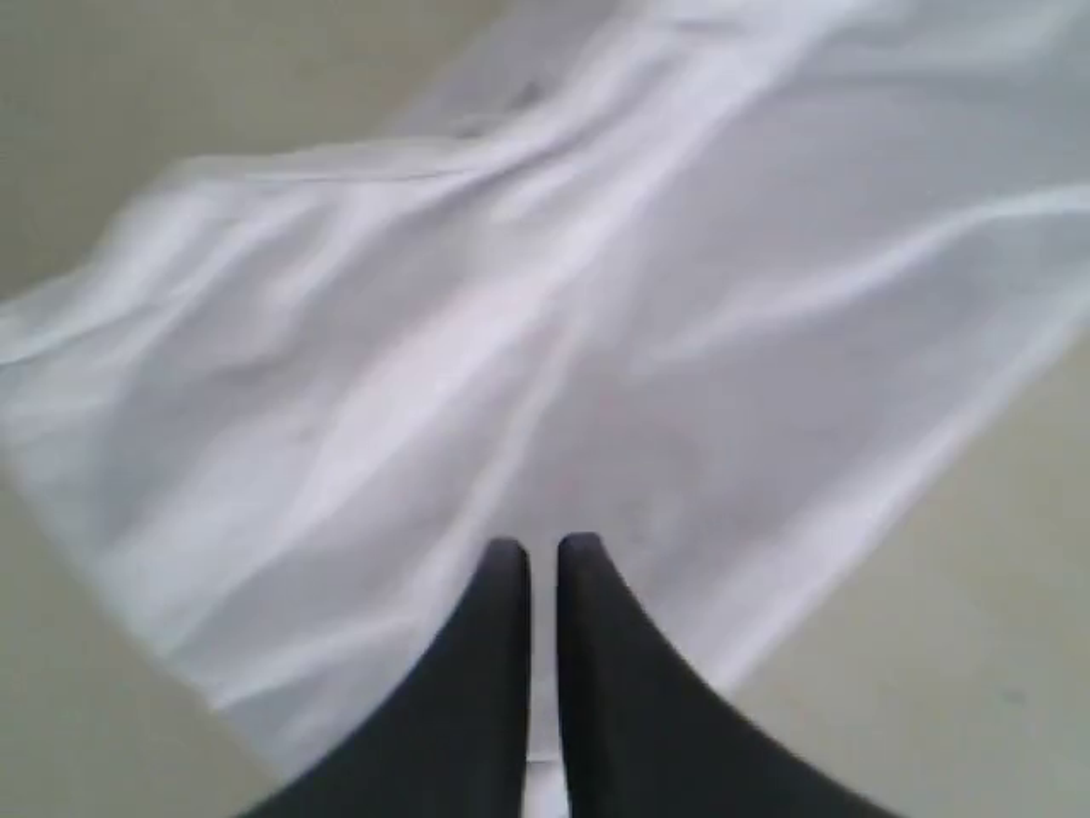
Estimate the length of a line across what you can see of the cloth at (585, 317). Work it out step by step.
Real span ≈ 21.5 cm
Edge pixels: (465, 59), (749, 669)
Span in pixels = √((749 - 465)² + (669 - 59)²) = 673 px
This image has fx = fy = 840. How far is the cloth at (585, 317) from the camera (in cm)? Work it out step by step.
Distance = focal length × real span / span in pixels = 840 × 21.5 / 673 = 26.8 cm
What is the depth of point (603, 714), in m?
0.074
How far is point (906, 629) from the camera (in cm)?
27.2
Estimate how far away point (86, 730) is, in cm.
25.5
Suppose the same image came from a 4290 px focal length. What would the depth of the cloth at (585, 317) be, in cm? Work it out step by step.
Distance = focal length × real span / span in pixels = 4290 × 21.5 / 673 = 137.1 cm
